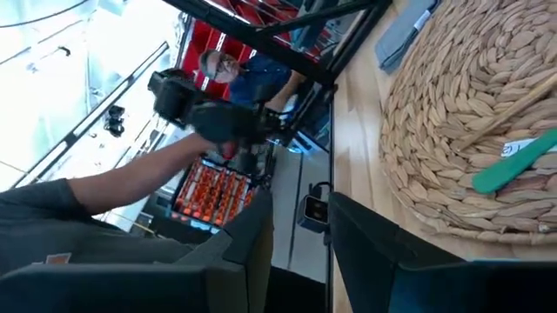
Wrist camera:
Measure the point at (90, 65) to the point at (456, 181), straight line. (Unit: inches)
It comes to 166.6 in.
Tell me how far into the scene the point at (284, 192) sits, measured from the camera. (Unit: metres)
The camera is 3.295 m from the point at (284, 192).
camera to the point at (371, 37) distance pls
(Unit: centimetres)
The depth is 61.2 cm.
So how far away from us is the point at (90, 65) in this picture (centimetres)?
The point at (90, 65) sits about 347.2 cm away.
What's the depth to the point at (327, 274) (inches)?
Approximately 15.7 in.
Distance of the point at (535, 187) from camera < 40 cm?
Yes.
